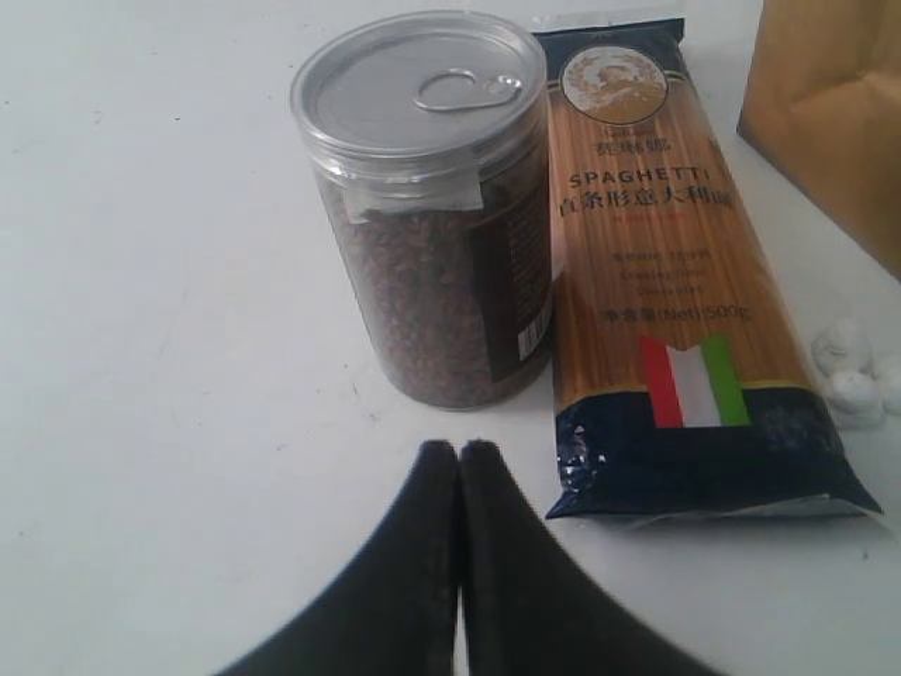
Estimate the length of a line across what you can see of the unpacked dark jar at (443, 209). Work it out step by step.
True size: about 6.8 cm
Edge pixels: (328, 213), (548, 206)
Size in pixels = sqrt((548 - 328)^2 + (213 - 206)^2) = 220 px
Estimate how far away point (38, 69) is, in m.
0.502
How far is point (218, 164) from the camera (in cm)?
39.4
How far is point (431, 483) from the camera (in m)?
0.098
